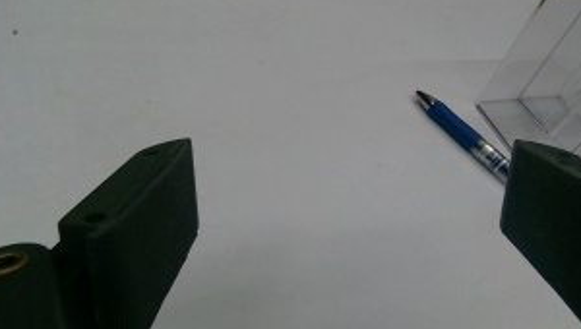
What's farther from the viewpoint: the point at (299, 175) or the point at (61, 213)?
The point at (299, 175) sits farther back.
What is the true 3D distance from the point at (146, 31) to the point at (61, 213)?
They're about 5.7 inches apart.
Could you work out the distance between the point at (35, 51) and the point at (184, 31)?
The distance is about 3.4 inches.
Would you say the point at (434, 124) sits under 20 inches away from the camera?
Yes.
